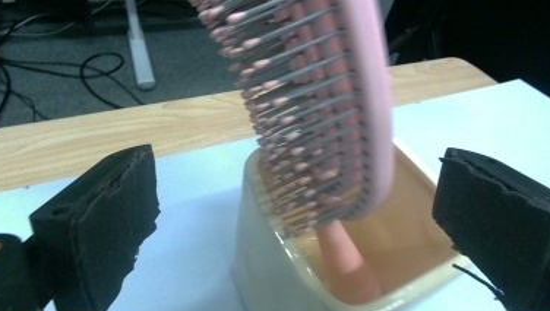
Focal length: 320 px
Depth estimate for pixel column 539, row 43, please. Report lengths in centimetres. 79.2 cm
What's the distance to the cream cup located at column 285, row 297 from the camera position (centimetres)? 12.6 cm
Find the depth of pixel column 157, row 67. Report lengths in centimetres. 137.4 cm
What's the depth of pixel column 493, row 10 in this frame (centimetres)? 89.8 cm
